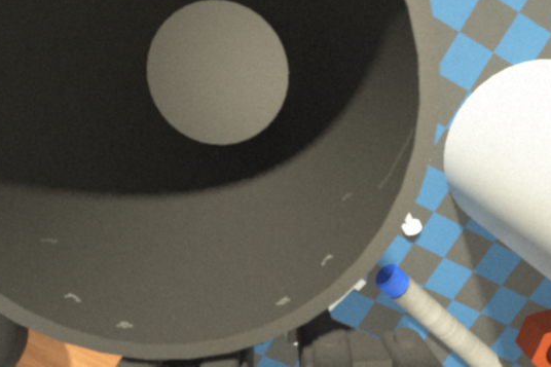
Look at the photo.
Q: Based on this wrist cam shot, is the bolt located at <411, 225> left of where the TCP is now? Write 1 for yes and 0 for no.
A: 0
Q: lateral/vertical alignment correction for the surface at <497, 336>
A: Shift it 10.7cm to the right and 6.5cm down.
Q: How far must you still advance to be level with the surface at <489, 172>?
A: 1.3cm in the pointing direction.
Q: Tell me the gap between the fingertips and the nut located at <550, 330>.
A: About 13.9cm straight-line.
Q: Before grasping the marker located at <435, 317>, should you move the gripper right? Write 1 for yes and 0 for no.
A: 1
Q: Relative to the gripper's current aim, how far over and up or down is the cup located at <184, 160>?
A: I'd say 2.9cm to the left and 3.0cm up.
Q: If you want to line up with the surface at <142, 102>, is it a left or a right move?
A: From what I can see, left.
